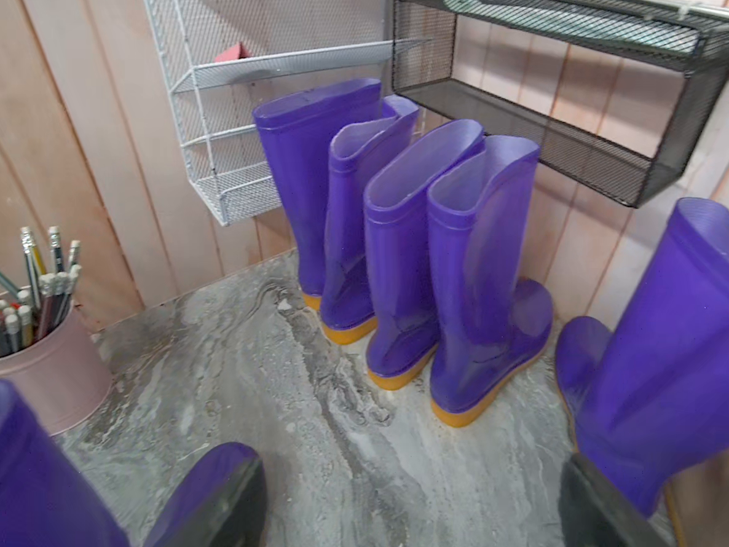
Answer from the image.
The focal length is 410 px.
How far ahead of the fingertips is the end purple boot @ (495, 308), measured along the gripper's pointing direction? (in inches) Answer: 10.8 in.
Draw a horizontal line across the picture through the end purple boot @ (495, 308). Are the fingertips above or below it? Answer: Below.
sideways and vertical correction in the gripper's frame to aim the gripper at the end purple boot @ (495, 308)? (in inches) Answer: Right by 2.9 in, down by 5.7 in.
